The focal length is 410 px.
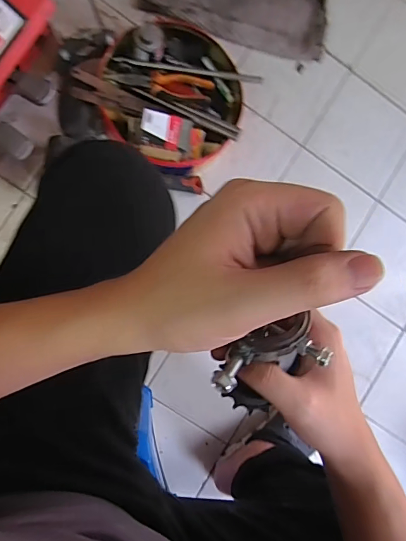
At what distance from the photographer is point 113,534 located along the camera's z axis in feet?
0.896

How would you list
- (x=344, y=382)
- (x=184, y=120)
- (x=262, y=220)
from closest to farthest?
1. (x=262, y=220)
2. (x=344, y=382)
3. (x=184, y=120)

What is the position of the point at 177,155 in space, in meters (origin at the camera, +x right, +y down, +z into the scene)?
(-0.048, -0.197, 0.741)

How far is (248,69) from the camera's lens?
884 millimetres

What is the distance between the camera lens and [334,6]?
2.964 ft

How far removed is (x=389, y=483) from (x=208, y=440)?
554 mm

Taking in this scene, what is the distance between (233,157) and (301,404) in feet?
2.210

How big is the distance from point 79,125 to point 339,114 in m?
0.525

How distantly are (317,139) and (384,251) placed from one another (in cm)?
27.1

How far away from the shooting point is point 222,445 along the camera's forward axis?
0.784m

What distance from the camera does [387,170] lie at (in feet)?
3.023

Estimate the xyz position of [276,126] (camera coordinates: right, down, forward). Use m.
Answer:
(0.147, -0.289, 0.887)

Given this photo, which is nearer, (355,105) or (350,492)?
(350,492)

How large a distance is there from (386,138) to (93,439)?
86.0 centimetres

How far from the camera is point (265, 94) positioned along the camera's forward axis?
88.8 cm

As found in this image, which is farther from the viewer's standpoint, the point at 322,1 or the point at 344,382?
the point at 322,1

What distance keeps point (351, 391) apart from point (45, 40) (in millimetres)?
811

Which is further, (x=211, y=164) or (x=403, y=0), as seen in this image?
(x=403, y=0)

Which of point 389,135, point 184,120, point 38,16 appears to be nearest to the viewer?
point 38,16

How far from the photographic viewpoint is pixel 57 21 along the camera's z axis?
0.788 m

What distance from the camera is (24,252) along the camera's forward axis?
344 millimetres

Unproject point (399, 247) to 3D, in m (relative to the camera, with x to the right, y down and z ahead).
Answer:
(0.407, -0.043, 0.898)

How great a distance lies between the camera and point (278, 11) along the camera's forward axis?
2.932ft
